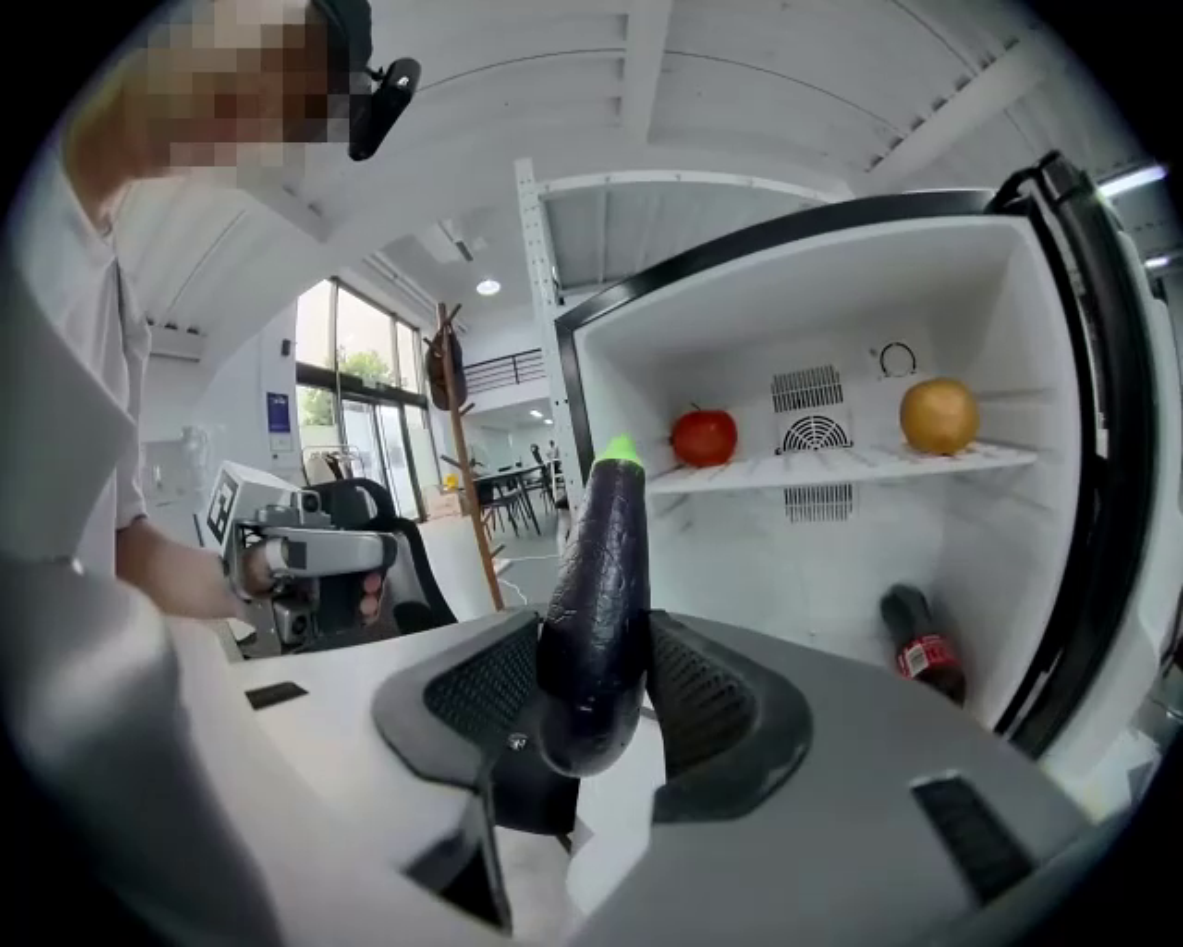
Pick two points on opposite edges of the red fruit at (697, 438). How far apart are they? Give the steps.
Real size ≈ 8.2 cm
Opposite edges: (670, 438), (736, 438)
Size in pixels = 736 - 670 = 66 px
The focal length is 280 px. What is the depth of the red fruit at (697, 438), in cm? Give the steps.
Depth = focal length × real size / size in pixels = 280 × 8.2 / 66 = 34.8 cm
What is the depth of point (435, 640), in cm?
7.0
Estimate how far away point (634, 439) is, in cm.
28.8
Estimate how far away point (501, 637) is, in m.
0.081
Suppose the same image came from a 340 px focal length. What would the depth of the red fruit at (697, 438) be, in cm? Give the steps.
Depth = focal length × real size / size in pixels = 340 × 8.2 / 66 = 42.2 cm
